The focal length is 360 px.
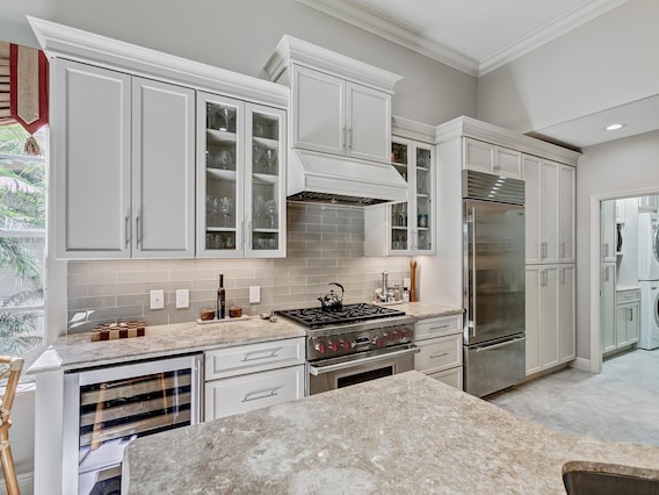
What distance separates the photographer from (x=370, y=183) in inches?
104

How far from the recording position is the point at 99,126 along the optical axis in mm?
2036

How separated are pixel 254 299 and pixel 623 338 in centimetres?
518

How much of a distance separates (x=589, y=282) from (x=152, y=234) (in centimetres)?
459

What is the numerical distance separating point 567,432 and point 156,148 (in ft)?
11.9

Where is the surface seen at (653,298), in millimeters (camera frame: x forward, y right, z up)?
(5105, 4754, -739)

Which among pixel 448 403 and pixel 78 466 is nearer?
pixel 448 403

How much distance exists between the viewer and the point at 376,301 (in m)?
3.37

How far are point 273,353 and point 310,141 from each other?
1.49 meters

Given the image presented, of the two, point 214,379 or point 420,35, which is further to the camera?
point 420,35

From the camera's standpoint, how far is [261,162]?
101 inches

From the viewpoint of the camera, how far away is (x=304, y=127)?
8.50 ft

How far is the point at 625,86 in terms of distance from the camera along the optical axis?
2.99 meters

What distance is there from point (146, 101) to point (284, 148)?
89 cm

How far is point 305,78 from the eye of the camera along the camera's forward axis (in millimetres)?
2578

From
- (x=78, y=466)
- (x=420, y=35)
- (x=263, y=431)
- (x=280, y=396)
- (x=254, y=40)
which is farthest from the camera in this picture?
(x=420, y=35)

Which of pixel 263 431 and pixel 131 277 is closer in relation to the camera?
pixel 263 431

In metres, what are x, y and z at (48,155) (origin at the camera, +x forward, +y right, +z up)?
(2.21, -1.69, 0.56)

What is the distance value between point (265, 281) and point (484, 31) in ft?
10.7

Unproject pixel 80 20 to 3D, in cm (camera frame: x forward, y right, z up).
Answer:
(227, -154, 141)

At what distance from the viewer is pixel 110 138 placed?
2062 millimetres

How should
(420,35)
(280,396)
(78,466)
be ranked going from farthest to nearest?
(420,35)
(280,396)
(78,466)

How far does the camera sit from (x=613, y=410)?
3183mm
